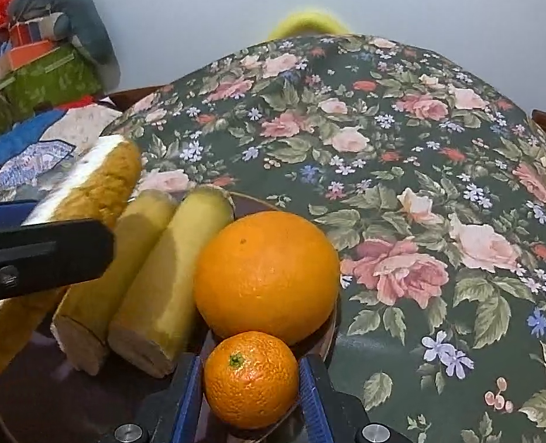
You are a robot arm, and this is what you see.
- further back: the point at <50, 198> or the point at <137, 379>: point at <137, 379>
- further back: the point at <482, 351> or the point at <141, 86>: point at <141, 86>
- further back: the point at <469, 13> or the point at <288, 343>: point at <469, 13>
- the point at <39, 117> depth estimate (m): 0.881
